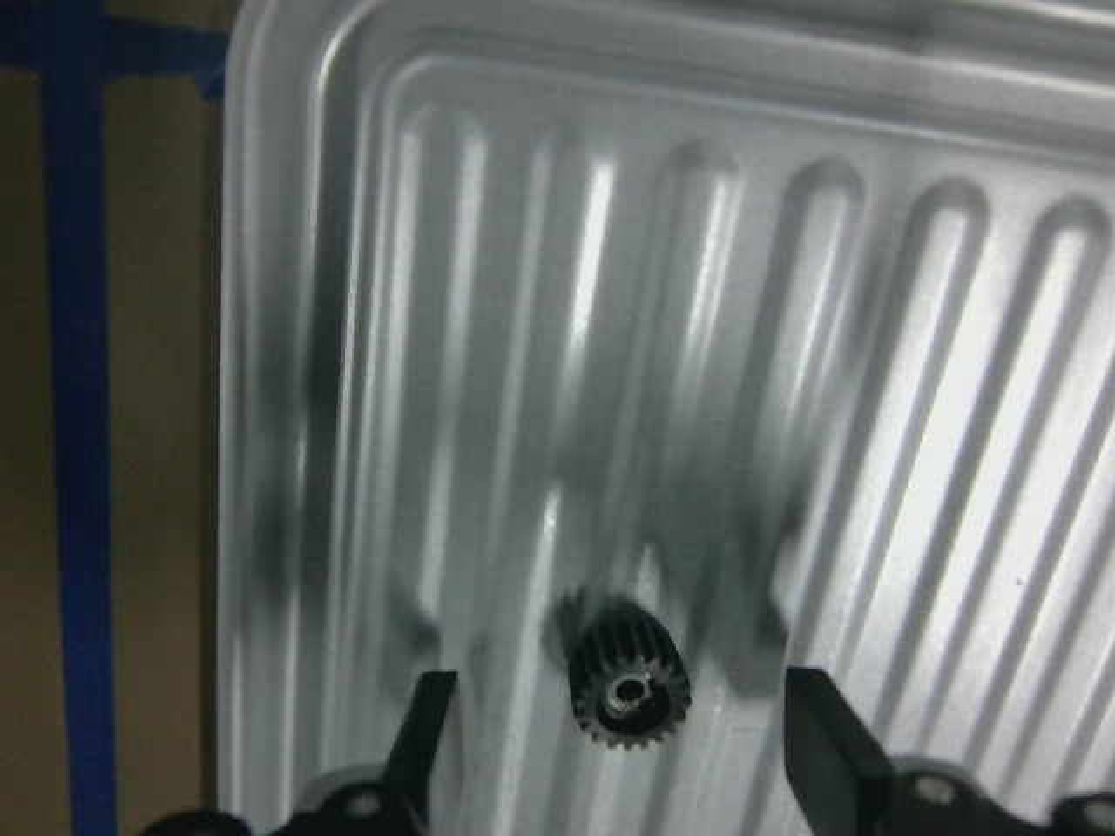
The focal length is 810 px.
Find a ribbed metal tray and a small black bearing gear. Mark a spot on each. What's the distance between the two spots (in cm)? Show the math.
Ribbed metal tray: at (702, 312), depth ≈ 13.3 cm
Small black bearing gear: at (629, 680), depth ≈ 14.7 cm
Difference in the image plane ≈ 6.6 cm
Depth difference = 14.7 - 13.3 = 1.4 cm
Straight-line distance = √(difference in the image plane² + depth difference²) = √(6.6² + 1.4²) = 6.7 cm
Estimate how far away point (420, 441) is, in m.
0.140
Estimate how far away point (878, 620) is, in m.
0.152
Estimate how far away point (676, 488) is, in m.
0.143
